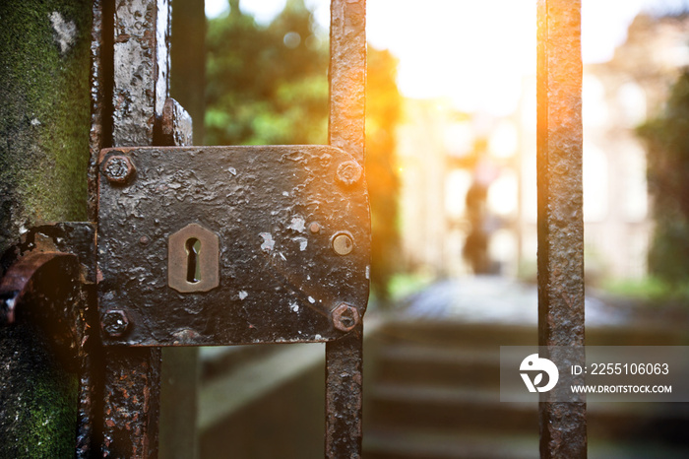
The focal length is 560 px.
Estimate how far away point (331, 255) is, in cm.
34.4
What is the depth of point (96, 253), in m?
0.338
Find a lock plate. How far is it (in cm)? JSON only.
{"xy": [249, 236], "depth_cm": 34.2}
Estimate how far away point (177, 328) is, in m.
0.342
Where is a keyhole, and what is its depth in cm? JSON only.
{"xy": [193, 260], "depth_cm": 35.0}
